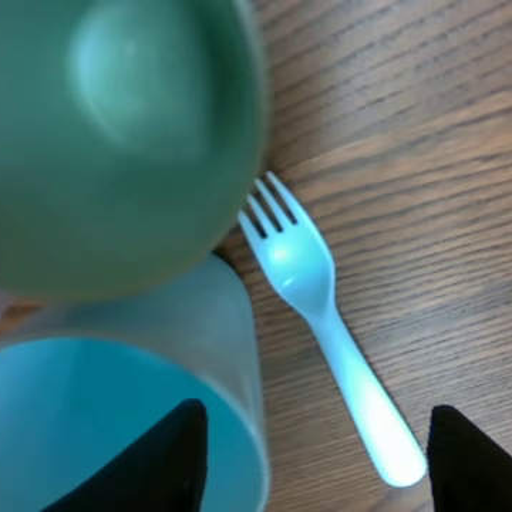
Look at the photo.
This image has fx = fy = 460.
The gripper's remaining advance to be level with the teal bowl at (66, 114) is 7.4 centimetres.
The end effector points straight at the teal bowl at (66, 114) after shifting 7.7 centimetres left and 5.0 centimetres up.
In the left-right direction, the cup at (50, 403) is displaced from the claw by 8.0 centimetres left.
Measured from the camera, the cup at (50, 403) is 13.6 centimetres away.
